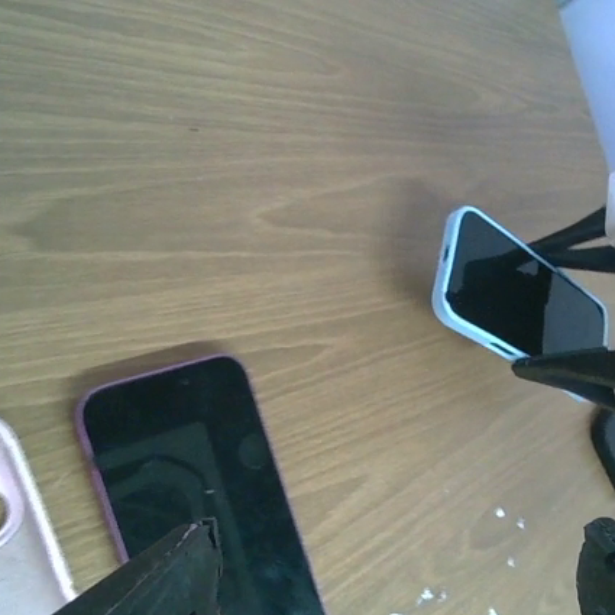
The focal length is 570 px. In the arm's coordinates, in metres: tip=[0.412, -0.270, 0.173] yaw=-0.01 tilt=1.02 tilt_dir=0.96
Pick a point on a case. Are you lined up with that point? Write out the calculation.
Case: pixel (0, 582)
Where the gripper would land if lowered straight down: (103, 555)
Offset right in the picture ≈ -0.031 m
Offset up in the picture ≈ -0.007 m
Picture right, in the arm's axes = (cos(yaw), sin(yaw)) = (cos(-0.01), sin(-0.01)) = (1.000, -0.010)
Picture up, in the arm's axes = (-sin(yaw), cos(yaw)) = (0.010, 1.000)
Move = offset right × picture right + offset up × picture up = -0.031 × (1.000, -0.010) + (-0.007) × (0.010, 1.000) = (-0.031, -0.007) m
New position = tip + move = (0.412, -0.270) + (-0.031, -0.007) = (0.381, -0.277) m
Distance to move = √((-0.031)² + (-0.007)²) = 0.032 m
Lined up (within 0.02 m)? 0.032 ≥ 0.02, so no
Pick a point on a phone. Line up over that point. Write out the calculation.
Phone: pixel (174, 437)
Where the gripper would land if lowered straight down: (103, 555)
Offset right in the picture ≈ 0.017 m
Offset up in the picture ≈ 0.044 m
Picture right, in the arm's axes = (cos(yaw), sin(yaw)) = (cos(-0.01), sin(-0.01)) = (1.000, -0.010)
Picture up, in the arm's axes = (-sin(yaw), cos(yaw)) = (0.010, 1.000)
Move = offset right × picture right + offset up × picture up = 0.017 × (1.000, -0.010) + 0.044 × (0.010, 1.000) = (0.017, 0.044) m
New position = tip + move = (0.412, -0.270) + (0.017, 0.044) = (0.429, -0.226) m
Distance to move = √(0.017² + 0.044²) = 0.047 m
Lined up to begin with (within 0.02 m)? 0.047 ≥ 0.02, so no
